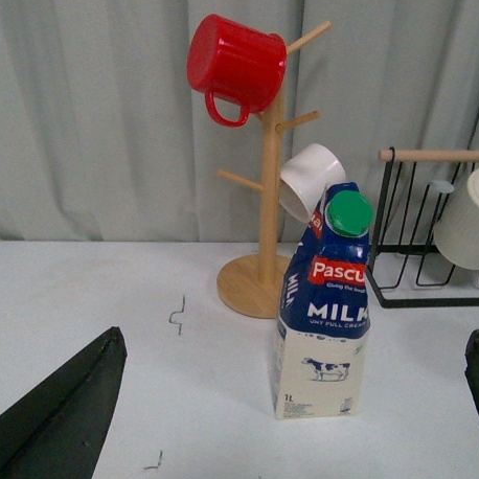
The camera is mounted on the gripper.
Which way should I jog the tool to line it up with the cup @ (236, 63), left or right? left
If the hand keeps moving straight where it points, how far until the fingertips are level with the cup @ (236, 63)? 30.8 centimetres
